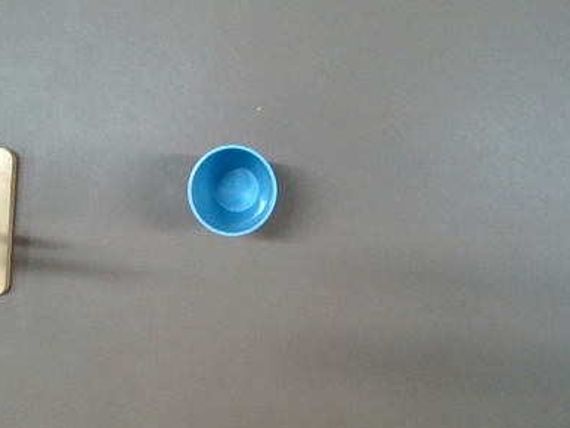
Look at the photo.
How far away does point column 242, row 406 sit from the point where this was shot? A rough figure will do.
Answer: 0.62m
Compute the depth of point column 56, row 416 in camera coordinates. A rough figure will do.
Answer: 0.61m
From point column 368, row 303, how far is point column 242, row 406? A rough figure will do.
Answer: 0.18m
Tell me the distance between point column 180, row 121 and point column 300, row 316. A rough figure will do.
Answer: 0.24m
